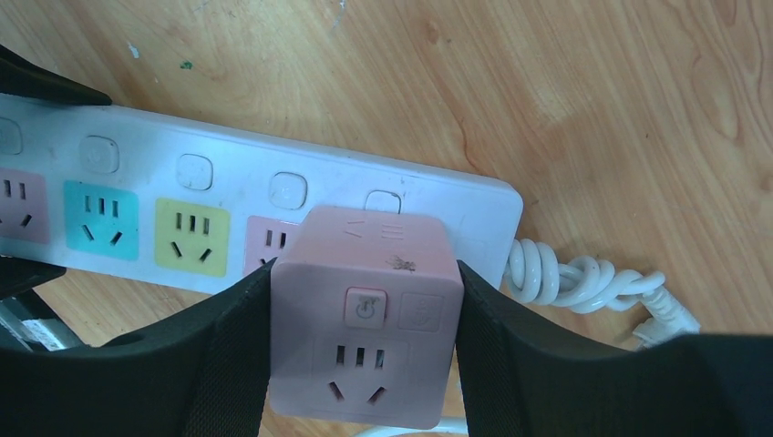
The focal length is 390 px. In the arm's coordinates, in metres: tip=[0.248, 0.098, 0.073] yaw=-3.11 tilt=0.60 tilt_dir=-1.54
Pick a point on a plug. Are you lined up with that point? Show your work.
Plug: at (368, 289)
Spot straight below the gripper: (367, 267)
Error right in the image ≈ 0.002 m
Error up in the image ≈ 0.007 m (measured parallel to the ground, though from here the point appears below the landing spot)
Image right, in the arm's axes = (cos(yaw), sin(yaw)) = (cos(-3.11), sin(-3.11)) = (-1.000, -0.032)
Image up, in the arm's axes = (-sin(yaw), cos(yaw)) = (0.032, -1.000)
Move = error right × image right + error up × image up = 0.002 × (-1.000, -0.032) + 0.007 × (0.032, -1.000) = (-0.002, -0.007) m
New position = tip + move = (0.248, 0.098) + (-0.002, -0.007) = (0.246, 0.091) m
Distance to move = √((-0.002)² + (-0.007)²) = 0.007 m
Lined up (within 0.02 m)? 0.007 < 0.02, so yes
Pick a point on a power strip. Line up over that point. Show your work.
Power strip: at (151, 198)
Spot straight below the gripper: (367, 267)
Error right in the image ≈ -0.096 m
Error up in the image ≈ 0.021 m
Image right, in the arm's axes = (cos(yaw), sin(yaw)) = (cos(-3.11), sin(-3.11)) = (-1.000, -0.032)
Image up, in the arm's axes = (-sin(yaw), cos(yaw)) = (0.032, -1.000)
Move = error right × image right + error up × image up = -0.096 × (-1.000, -0.032) + 0.021 × (0.032, -1.000) = (0.097, -0.018) m
New position = tip + move = (0.248, 0.098) + (0.097, -0.018) = (0.345, 0.080) m
Distance to move = √(0.097² + (-0.018)²) = 0.099 m
Lined up before moving (within 0.02 m)? 0.099 ≥ 0.02, so no
